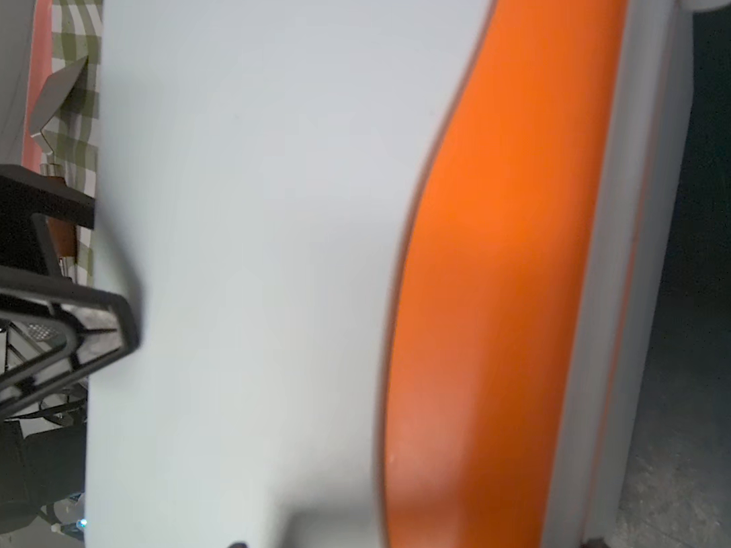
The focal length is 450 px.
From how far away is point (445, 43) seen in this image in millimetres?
72

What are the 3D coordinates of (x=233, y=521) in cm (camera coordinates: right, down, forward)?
(-3.2, 5.6, 10.8)

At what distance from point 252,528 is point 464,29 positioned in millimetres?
104

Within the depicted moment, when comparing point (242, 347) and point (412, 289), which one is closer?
point (412, 289)

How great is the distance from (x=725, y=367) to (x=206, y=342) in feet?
0.636

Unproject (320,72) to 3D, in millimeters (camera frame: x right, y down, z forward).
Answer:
(-8, -35, 89)

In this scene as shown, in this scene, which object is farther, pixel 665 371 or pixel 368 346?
pixel 665 371

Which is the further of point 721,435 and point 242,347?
point 721,435

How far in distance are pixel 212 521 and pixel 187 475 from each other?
0.014m

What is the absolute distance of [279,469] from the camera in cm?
9.7

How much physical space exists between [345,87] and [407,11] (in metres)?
0.015

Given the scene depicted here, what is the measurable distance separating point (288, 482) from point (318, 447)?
13mm

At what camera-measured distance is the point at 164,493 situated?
13.1 centimetres

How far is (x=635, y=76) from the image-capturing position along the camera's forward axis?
6.7 centimetres

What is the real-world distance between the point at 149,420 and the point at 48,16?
0.597 metres

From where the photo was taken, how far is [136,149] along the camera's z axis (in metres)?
0.139

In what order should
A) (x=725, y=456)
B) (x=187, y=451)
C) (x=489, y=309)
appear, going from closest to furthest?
1. (x=489, y=309)
2. (x=187, y=451)
3. (x=725, y=456)

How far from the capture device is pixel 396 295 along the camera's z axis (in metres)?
0.079

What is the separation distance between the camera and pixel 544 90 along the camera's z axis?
2.55 inches

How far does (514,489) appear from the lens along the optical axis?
0.069 m

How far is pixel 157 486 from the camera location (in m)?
0.134

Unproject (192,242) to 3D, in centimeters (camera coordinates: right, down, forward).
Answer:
(-4.3, -0.7, 11.9)

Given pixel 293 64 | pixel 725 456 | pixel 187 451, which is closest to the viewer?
pixel 293 64
